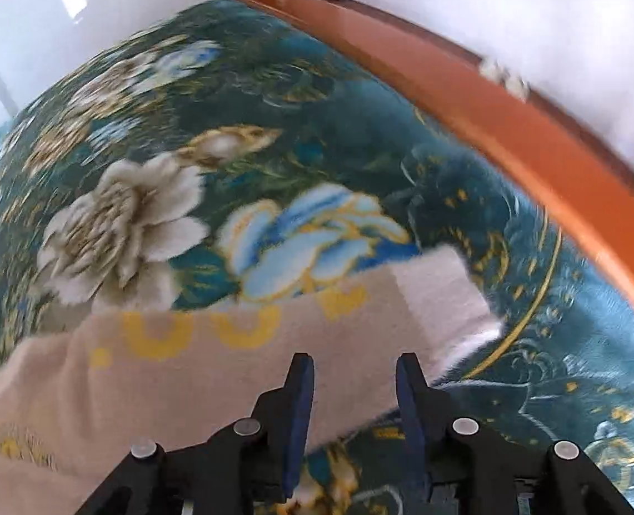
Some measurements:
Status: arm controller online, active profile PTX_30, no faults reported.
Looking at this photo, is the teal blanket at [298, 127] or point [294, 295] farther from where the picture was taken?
The teal blanket at [298, 127]

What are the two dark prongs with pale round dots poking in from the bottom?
The gripper's fingers.

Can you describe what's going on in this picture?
A two-fingered black gripper reaches in over a fuzzy beige piece of fabric with yellow markings. The fabric lies on a dark teal cloth covered in large flowers and golden swirls. A reddish-orange edge runs along the upper right, with pale surfaces beyond it.

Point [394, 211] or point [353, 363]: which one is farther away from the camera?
Point [394, 211]

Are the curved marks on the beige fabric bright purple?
No, they're yellow.

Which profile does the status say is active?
The active profile is PTX_30.

